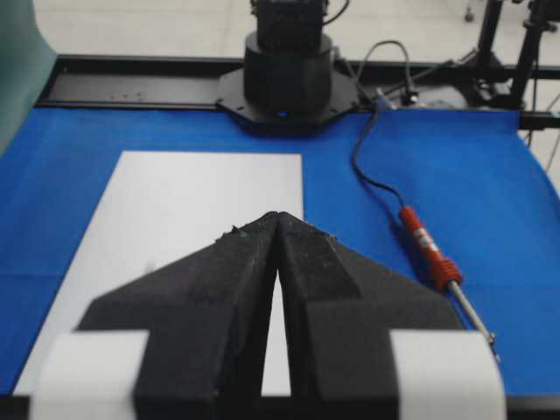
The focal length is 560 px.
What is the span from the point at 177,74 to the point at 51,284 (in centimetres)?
44.4

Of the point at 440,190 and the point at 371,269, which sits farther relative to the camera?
the point at 440,190

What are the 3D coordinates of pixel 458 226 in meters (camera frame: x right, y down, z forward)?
(0.190, 0.020, 0.561)

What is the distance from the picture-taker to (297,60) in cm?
66.1

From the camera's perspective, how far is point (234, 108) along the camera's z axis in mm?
715

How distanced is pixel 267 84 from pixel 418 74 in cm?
24.0

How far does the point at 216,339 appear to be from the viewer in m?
0.071

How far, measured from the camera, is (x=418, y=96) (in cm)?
77.0

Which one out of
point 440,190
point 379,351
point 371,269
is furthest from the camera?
point 440,190

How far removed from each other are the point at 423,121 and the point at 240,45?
1.332 metres

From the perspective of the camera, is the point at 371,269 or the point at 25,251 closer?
the point at 371,269

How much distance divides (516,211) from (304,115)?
0.895ft

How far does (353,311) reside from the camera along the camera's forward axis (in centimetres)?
7.6

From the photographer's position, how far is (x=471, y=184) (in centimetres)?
62.4

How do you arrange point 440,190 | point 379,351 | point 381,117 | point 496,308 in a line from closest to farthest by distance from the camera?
point 379,351 < point 496,308 < point 440,190 < point 381,117

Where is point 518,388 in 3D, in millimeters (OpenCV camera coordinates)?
(181, 133, 404)

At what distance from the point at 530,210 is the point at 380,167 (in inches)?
6.57

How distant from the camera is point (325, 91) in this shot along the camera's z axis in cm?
70.9

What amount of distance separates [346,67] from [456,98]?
159 mm

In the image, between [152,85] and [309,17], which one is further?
[152,85]

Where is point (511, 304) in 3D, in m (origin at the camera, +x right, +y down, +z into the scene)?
(0.207, 0.084, 0.476)

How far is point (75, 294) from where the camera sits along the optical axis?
1.596 ft

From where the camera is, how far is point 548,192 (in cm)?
61.1
